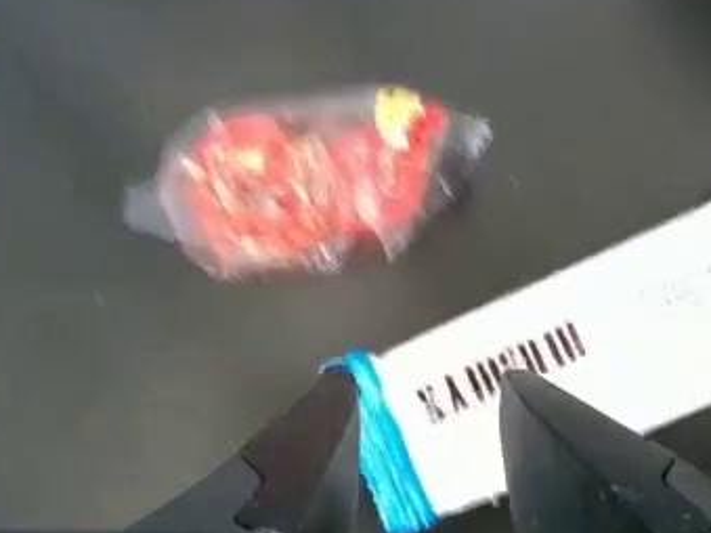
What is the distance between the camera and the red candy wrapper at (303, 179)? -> Approx. 4.9 in
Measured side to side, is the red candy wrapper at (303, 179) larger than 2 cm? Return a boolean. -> True
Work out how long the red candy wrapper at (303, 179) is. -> Approx. 2.9 in
